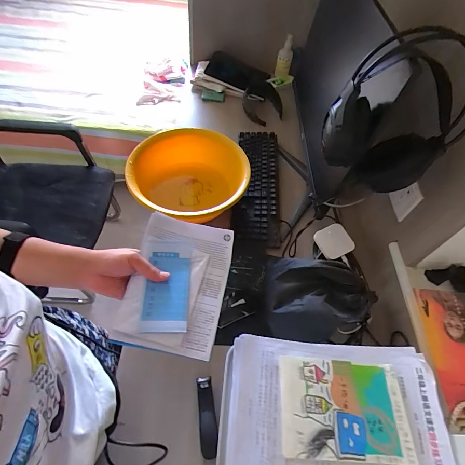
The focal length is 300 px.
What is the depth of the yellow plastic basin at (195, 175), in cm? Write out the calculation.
Endpoints: (124, 175), (250, 175)
Real size: about 34.2 cm
Size in the image = 250 - 124 = 126 px
Depth = focal length * real size / size in the image = 300 * 34.2 / 126 = 81.4 cm
